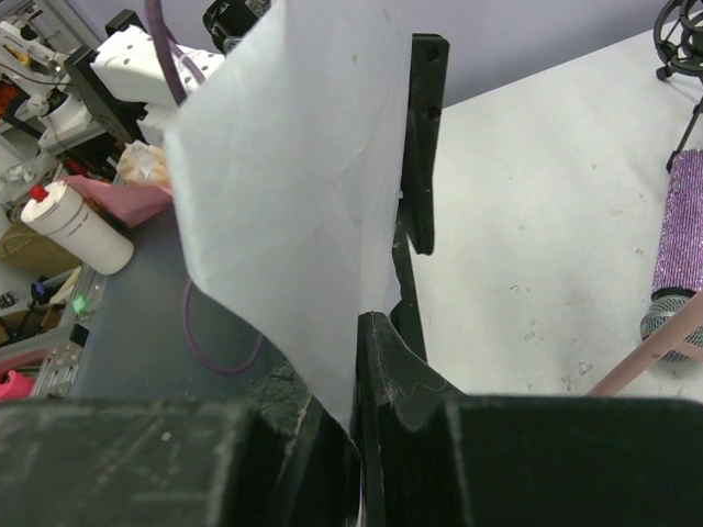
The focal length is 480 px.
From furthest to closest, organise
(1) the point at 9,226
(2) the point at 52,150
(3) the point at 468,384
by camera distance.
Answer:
(1) the point at 9,226 > (2) the point at 52,150 > (3) the point at 468,384

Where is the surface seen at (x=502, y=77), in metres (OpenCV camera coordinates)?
(0.243, -0.299, 0.756)

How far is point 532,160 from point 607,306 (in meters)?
0.236

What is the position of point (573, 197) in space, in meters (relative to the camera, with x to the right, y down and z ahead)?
(0.263, -0.078, 0.554)

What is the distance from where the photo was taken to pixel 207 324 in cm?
68.3

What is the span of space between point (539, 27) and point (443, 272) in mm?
421

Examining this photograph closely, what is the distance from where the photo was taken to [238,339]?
0.639 metres

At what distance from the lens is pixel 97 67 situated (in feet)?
1.538

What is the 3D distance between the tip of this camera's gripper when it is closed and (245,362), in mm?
492

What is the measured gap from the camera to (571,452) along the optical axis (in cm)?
3.1

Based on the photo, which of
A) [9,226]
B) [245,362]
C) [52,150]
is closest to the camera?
[245,362]

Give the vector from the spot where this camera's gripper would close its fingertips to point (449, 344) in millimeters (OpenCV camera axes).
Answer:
(105, 69, 361)

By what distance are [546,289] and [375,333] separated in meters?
0.437

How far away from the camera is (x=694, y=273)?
1.333ft

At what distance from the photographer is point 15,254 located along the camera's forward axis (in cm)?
234.7

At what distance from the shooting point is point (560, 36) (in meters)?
0.708

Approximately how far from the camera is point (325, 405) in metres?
0.083

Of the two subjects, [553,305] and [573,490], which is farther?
[553,305]

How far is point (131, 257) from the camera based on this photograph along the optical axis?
34.10 inches

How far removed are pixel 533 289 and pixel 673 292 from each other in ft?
0.441

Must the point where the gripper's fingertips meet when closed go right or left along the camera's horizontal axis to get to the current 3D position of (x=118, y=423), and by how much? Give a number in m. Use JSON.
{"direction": "left", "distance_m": 0.017}

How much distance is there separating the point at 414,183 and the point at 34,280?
2.772 meters

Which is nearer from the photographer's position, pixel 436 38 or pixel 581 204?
pixel 436 38

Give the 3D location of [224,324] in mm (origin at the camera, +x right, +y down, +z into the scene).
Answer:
(-176, 85, 668)

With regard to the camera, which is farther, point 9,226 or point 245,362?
point 9,226

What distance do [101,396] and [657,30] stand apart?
0.799m

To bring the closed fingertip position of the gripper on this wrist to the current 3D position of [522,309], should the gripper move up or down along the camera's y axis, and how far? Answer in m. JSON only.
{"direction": "down", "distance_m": 0.030}
